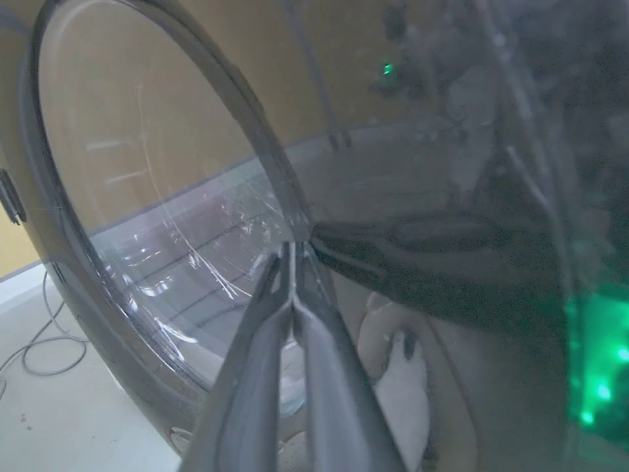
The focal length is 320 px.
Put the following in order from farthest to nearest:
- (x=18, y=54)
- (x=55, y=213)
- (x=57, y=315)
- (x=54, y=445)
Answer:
(x=57, y=315) → (x=54, y=445) → (x=55, y=213) → (x=18, y=54)

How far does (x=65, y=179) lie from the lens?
11.01 inches

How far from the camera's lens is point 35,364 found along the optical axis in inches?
26.50

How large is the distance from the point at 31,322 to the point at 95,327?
27.23 inches

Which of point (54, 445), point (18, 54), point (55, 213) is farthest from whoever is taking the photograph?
point (54, 445)

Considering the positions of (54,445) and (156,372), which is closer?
(156,372)

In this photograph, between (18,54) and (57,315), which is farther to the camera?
(57,315)

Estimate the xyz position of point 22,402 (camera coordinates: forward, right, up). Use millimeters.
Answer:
(595, -607, -348)

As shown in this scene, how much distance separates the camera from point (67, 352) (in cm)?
70.6

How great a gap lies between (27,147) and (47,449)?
58.6 centimetres

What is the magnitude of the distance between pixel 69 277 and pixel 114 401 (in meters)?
0.429

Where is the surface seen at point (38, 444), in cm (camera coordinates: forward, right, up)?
(52.9, -51.1, -38.8)

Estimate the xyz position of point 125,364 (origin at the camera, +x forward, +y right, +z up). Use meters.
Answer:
(0.326, -0.203, -0.138)

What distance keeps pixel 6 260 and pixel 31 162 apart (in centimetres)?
82.6

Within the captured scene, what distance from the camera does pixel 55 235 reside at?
306 millimetres

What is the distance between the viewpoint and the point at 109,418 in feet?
1.900

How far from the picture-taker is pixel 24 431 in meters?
0.545

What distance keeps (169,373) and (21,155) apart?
25.0 cm

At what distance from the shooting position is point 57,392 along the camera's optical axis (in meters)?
0.619

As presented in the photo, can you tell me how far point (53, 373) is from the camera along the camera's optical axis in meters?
0.655

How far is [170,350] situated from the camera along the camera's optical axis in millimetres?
315

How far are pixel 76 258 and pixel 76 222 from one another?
0.041 metres
